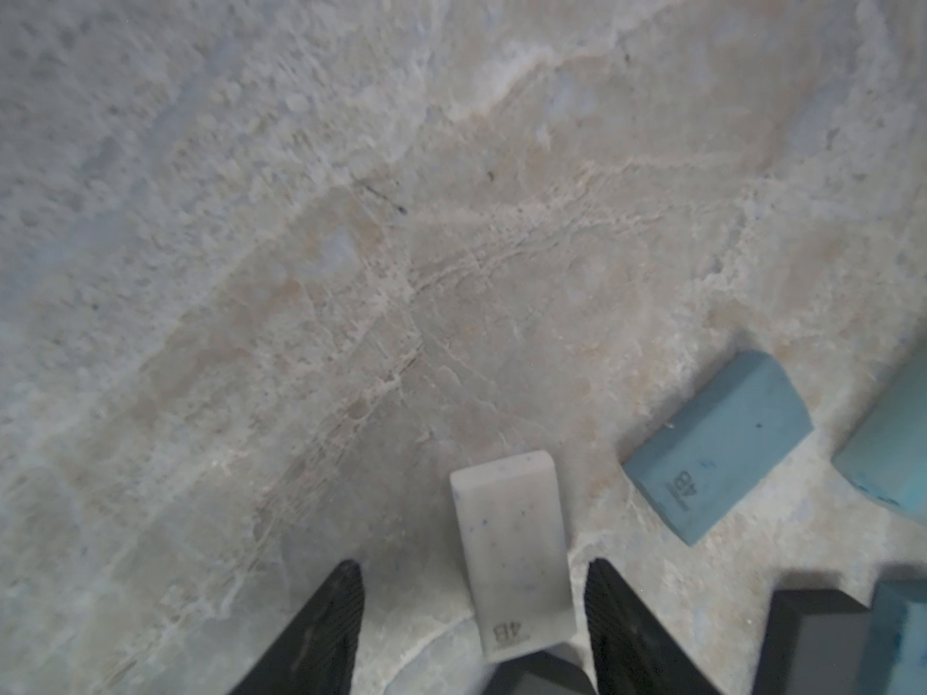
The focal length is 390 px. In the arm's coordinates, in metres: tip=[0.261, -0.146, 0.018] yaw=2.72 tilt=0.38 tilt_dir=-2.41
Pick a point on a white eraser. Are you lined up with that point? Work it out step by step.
White eraser: at (506, 493)
Where the gripper would land: (477, 573)
Error right in the picture ≈ 0.006 m
Error up in the picture ≈ 0.020 m
Picture right, in the arm's axes = (cos(yaw), sin(yaw)) = (cos(2.72), sin(2.72)) = (-0.912, 0.409)
Picture up, in the arm's axes = (-sin(yaw), cos(yaw)) = (-0.409, -0.912)
Move = error right × picture right + error up × picture up = 0.006 × (-0.912, 0.409) + 0.020 × (-0.409, -0.912) = (-0.014, -0.016) m
Target = tip + move = (0.261, -0.146) + (-0.014, -0.016) = (0.247, -0.162) m
Length of the move = √((-0.014)² + (-0.016)²) = 0.021 m
Lined up (within 0.02 m)? 0.021 ≥ 0.02, so no
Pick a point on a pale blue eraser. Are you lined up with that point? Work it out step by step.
Pale blue eraser: at (919, 614)
Where the gripper would land: (477, 573)
Error right in the picture ≈ 0.131 m
Error up in the picture ≈ -0.023 m
Picture right, in the arm's axes = (cos(yaw), sin(yaw)) = (cos(2.72), sin(2.72)) = (-0.912, 0.409)
Picture up, in the arm's axes = (-sin(yaw), cos(yaw)) = (-0.409, -0.912)
Move = error right × picture right + error up × picture up = 0.131 × (-0.912, 0.409) + (-0.023) × (-0.409, -0.912) = (-0.110, 0.075) m
Target = tip + move = (0.261, -0.146) + (-0.110, 0.075) = (0.151, -0.071) m
Length of the move = √((-0.110)² + 0.075²) = 0.133 m
Lined up (within 0.02 m)? 0.133 ≥ 0.02, so no
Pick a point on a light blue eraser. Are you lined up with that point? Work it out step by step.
Light blue eraser: at (707, 457)
Where the gripper would land: (477, 573)
Error right in the picture ≈ 0.055 m
Error up in the picture ≈ 0.026 m
Picture right, in the arm's axes = (cos(yaw), sin(yaw)) = (cos(2.72), sin(2.72)) = (-0.912, 0.409)
Picture up, in the arm's axes = (-sin(yaw), cos(yaw)) = (-0.409, -0.912)
Move = error right × picture right + error up × picture up = 0.055 × (-0.912, 0.409) + 0.026 × (-0.409, -0.912) = (-0.061, -0.001) m
Target = tip + move = (0.261, -0.146) + (-0.061, -0.001) = (0.200, -0.147) m
Length of the move = √((-0.061)² + (-0.001)²) = 0.061 m
Lined up (within 0.02 m)? 0.061 ≥ 0.02, so no
